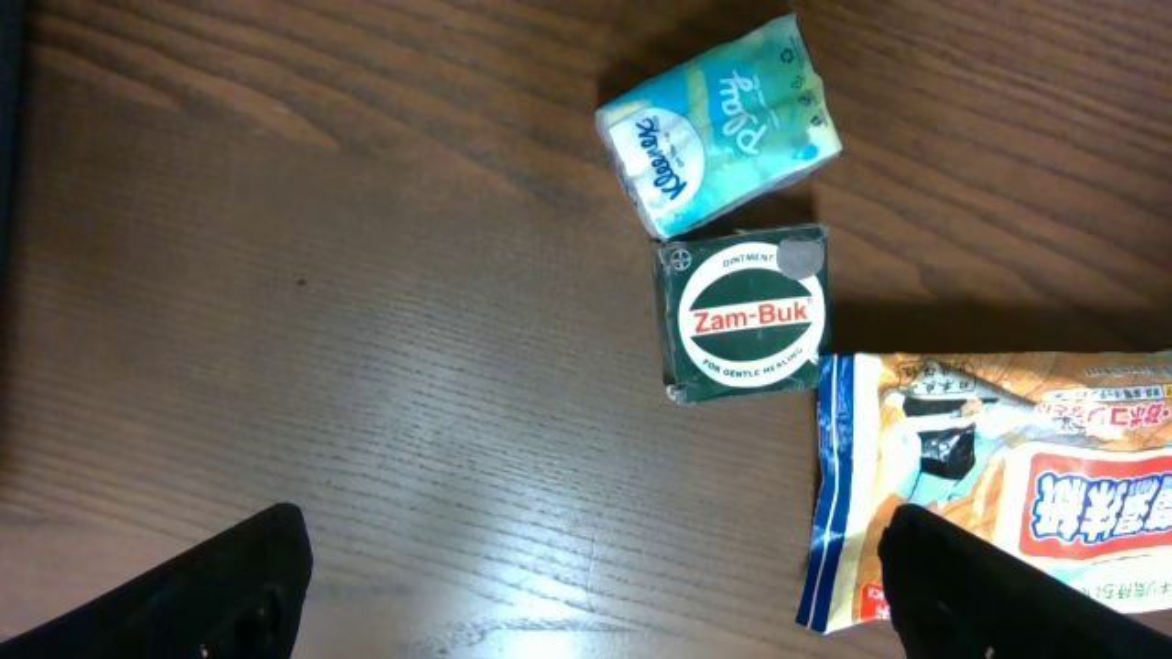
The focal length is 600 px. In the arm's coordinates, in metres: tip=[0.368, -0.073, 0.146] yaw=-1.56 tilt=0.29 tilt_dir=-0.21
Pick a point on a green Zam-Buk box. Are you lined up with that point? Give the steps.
Green Zam-Buk box: at (738, 282)
Going straight down, the gripper lands at: (564, 347)
Offset right in the image ≈ 0.064 m
Offset up in the image ≈ 0.029 m
Image right, in the arm's axes = (cos(yaw), sin(yaw)) = (cos(-1.56), sin(-1.56)) = (0.011, -1.000)
Image up, in the arm's axes = (-sin(yaw), cos(yaw)) = (1.000, 0.011)
Move = offset right × image right + offset up × image up = 0.064 × (0.011, -1.000) + 0.029 × (1.000, 0.011) = (0.030, -0.064) m
Target = tip + move = (0.368, -0.073) + (0.030, -0.064) = (0.398, -0.137) m
Distance to move = √(0.030² + (-0.064)²) = 0.071 m
Lined up (within 0.02 m)? 0.071 ≥ 0.02, so no
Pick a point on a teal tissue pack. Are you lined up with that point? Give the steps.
Teal tissue pack: at (718, 130)
Going straight down, the gripper lands at: (564, 347)
Offset right in the image ≈ 0.052 m
Offset up in the image ≈ 0.082 m
Image right, in the arm's axes = (cos(yaw), sin(yaw)) = (cos(-1.56), sin(-1.56)) = (0.011, -1.000)
Image up, in the arm's axes = (-sin(yaw), cos(yaw)) = (1.000, 0.011)
Move = offset right × image right + offset up × image up = 0.052 × (0.011, -1.000) + 0.082 × (1.000, 0.011) = (0.083, -0.051) m
Target = tip + move = (0.368, -0.073) + (0.083, -0.051) = (0.451, -0.124) m
Distance to move = √(0.083² + (-0.051)²) = 0.097 m
Lined up (within 0.02 m)? 0.097 ≥ 0.02, so no
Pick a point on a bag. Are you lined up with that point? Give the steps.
Bag: at (1015, 440)
Going straight down, the gripper lands at: (564, 347)
Offset right in the image ≈ 0.190 m
Offset up in the image ≈ -0.037 m
Image right, in the arm's axes = (cos(yaw), sin(yaw)) = (cos(-1.56), sin(-1.56)) = (0.011, -1.000)
Image up, in the arm's axes = (-sin(yaw), cos(yaw)) = (1.000, 0.011)
Move = offset right × image right + offset up × image up = 0.190 × (0.011, -1.000) + (-0.037) × (1.000, 0.011) = (-0.035, -0.190) m
Target = tip + move = (0.368, -0.073) + (-0.035, -0.190) = (0.333, -0.263) m
Distance to move = √((-0.035)² + (-0.190)²) = 0.193 m
Lined up (within 0.02 m)? 0.193 ≥ 0.02, so no
